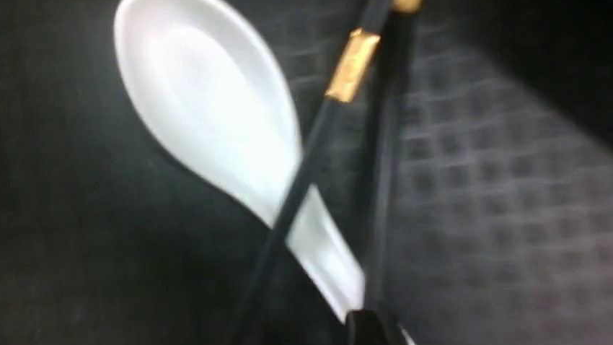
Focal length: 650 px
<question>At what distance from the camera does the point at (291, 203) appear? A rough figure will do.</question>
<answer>21cm.</answer>
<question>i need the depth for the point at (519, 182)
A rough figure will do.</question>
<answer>22cm.</answer>
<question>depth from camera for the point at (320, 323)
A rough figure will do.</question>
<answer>22cm.</answer>
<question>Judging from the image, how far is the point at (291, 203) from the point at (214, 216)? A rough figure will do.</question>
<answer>3cm.</answer>
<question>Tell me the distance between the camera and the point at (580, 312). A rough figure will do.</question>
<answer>22cm.</answer>
